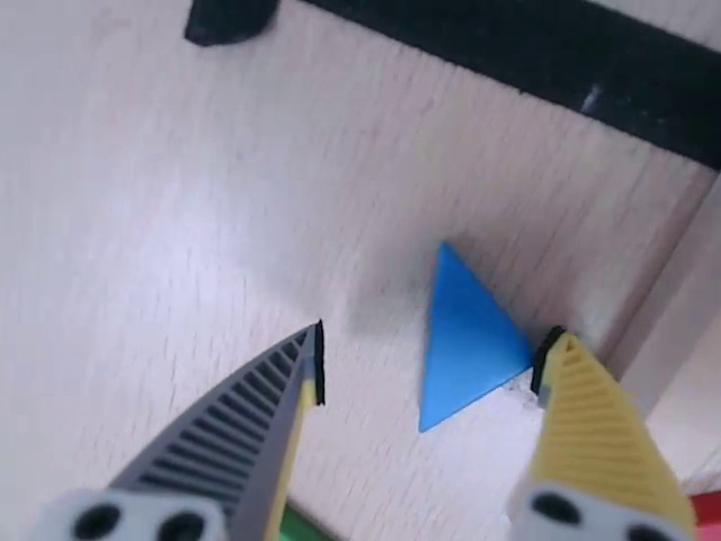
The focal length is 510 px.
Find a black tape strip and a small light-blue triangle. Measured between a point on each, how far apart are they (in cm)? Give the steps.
Black tape strip: pixel (579, 55), depth ≈ 9.3 cm
Small light-blue triangle: pixel (477, 349), depth ≈ 11.8 cm
Gap in the image plane ≈ 5.9 cm
Depth gap = 11.8 − 9.3 = 2.5 cm
Distance = √(gap in the image plane² + depth gap²) = √(5.9² + 2.5²) = 6.4 cm
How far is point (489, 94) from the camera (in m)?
0.10
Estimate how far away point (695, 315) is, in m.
0.10
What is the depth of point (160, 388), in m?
0.14
